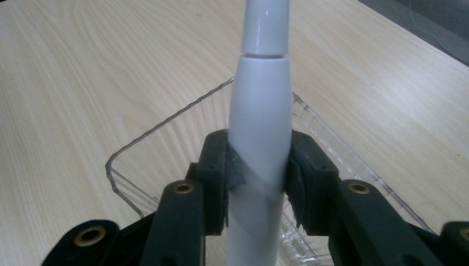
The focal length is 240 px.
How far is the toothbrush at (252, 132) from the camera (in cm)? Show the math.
Actual span ~ 2.4 cm
Edge pixels: (228, 132), (291, 132)
Span in the image = 291 - 228 = 63 px
Distance from the camera = focal length * actual span / span in the image = 240 * 2.4 / 63 = 9.1 cm
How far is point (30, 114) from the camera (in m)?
0.244
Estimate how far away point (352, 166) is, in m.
0.226
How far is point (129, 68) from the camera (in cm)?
27.9
